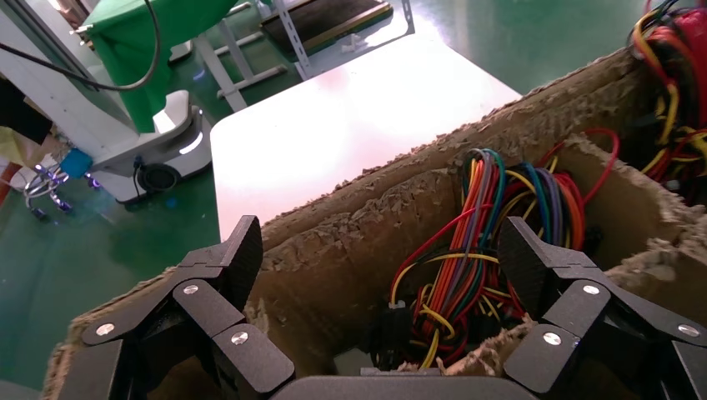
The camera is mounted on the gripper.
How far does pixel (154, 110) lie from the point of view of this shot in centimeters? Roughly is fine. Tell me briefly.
It's 133 cm away.
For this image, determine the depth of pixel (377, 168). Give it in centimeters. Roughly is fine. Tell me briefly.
20 cm.
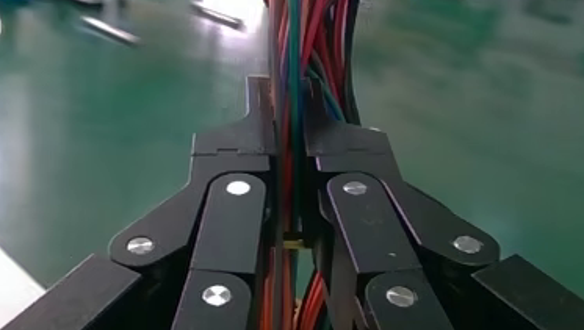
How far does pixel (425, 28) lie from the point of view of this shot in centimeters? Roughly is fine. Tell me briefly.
It's 514 cm away.
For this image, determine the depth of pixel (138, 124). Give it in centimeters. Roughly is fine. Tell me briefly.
306 cm.
